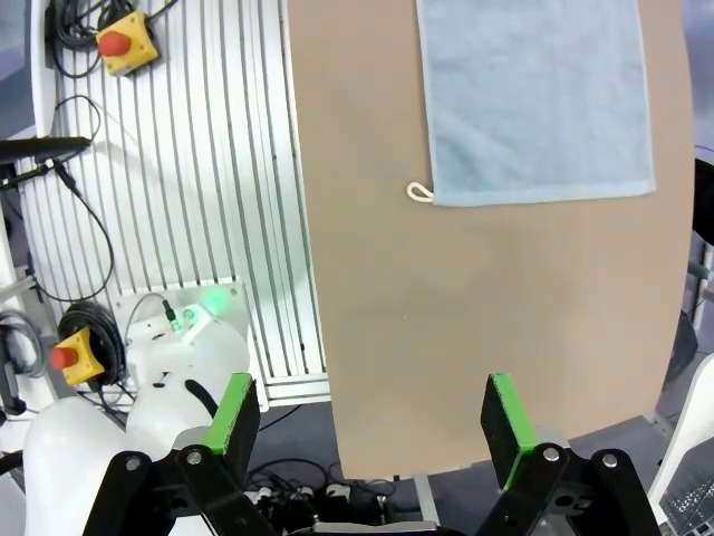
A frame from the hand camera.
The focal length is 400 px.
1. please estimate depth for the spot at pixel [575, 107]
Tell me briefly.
Close to 43.1 cm.
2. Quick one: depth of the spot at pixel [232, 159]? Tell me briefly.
55.9 cm from the camera.
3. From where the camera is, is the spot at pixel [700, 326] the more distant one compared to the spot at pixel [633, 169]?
Yes
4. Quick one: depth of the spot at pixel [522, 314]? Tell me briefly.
Estimated at 51.1 cm.
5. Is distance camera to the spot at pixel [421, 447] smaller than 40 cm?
No
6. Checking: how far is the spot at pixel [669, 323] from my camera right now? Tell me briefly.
Depth: 54.3 cm.
